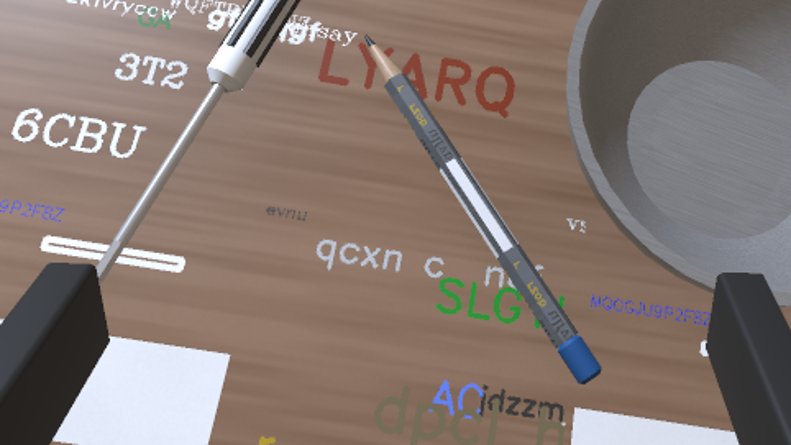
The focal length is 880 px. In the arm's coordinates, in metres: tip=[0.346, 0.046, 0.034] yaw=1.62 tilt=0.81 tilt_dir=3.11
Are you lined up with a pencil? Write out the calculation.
Pencil: pixel (488, 220)
Where the gripper would land if it went straight down: (405, 352)
Error right in the image ≈ 0.021 m
Error up in the image ≈ 0.033 m
Image right, in the arm's axes = (cos(yaw), sin(yaw)) = (cos(1.62), sin(1.62)) = (-0.049, 0.999)
Image up, in the arm's axes = (-sin(yaw), cos(yaw)) = (-0.999, -0.049)
Move = error right × image right + error up × image up = 0.021 × (-0.049, 0.999) + 0.033 × (-0.999, -0.049) = (-0.034, 0.019) m
Target = tip + move = (0.346, 0.046) + (-0.034, 0.019) = (0.312, 0.065) m
Length of the move = √((-0.034)² + 0.019²) = 0.039 m
Lined up (within 0.02 m)? 0.039 ≥ 0.02, so no
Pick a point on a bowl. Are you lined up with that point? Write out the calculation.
Bowl: pixel (765, 112)
Where the gripper would land if it went straight down: (405, 352)
Error right in the image ≈ 0.100 m
Error up in the image ≈ 0.068 m
Image right, in the arm's axes = (cos(yaw), sin(yaw)) = (cos(1.62), sin(1.62)) = (-0.049, 0.999)
Image up, in the arm's axes = (-sin(yaw), cos(yaw)) = (-0.999, -0.049)
Move = error right × image right + error up × image up = 0.100 × (-0.049, 0.999) + 0.068 × (-0.999, -0.049) = (-0.073, 0.097) m
Target = tip + move = (0.346, 0.046) + (-0.073, 0.097) = (0.273, 0.143) m
Length of the move = √((-0.073)² + 0.097²) = 0.121 m
Lined up (within 0.02 m)? 0.121 ≥ 0.02, so no
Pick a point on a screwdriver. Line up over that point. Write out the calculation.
Screwdriver: pixel (248, 40)
Where the gripper would land if it went straight down: (405, 352)
Error right in the image ≈ -0.045 m
Error up in the image ≈ 0.079 m
Image right, in the arm's axes = (cos(yaw), sin(yaw)) = (cos(1.62), sin(1.62)) = (-0.049, 0.999)
Image up, in the arm's axes = (-sin(yaw), cos(yaw)) = (-0.999, -0.049)
Move = error right × image right + error up × image up = -0.045 × (-0.049, 0.999) + 0.079 × (-0.999, -0.049) = (-0.077, -0.049) m
Target = tip + move = (0.346, 0.046) + (-0.077, -0.049) = (0.269, -0.003) m
Length of the move = √((-0.077)² + (-0.049)²) = 0.091 m
Lined up already (within 0.02 m)? 0.091 ≥ 0.02, so no
